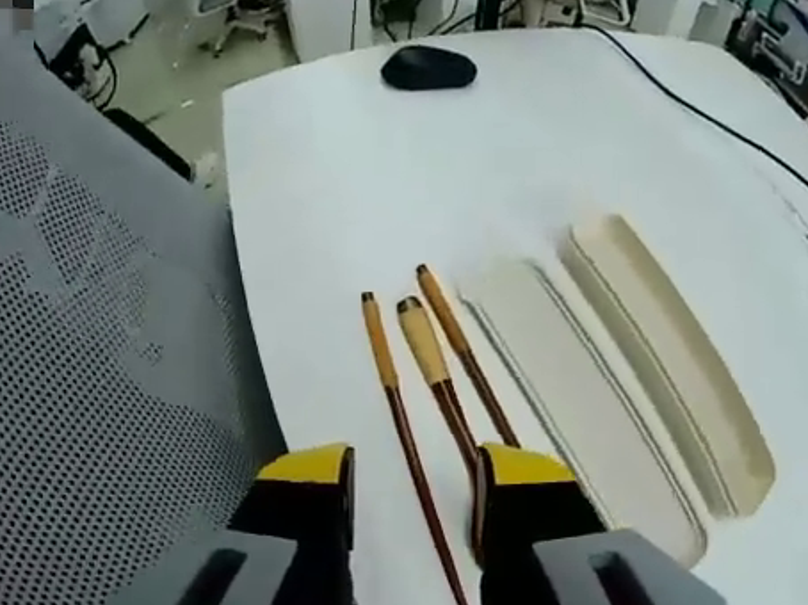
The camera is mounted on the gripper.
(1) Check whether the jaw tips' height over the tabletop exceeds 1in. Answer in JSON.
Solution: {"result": true}
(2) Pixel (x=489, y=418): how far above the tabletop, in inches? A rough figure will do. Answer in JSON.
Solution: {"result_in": 0}
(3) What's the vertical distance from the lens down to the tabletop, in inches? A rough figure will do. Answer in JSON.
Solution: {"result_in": 8}
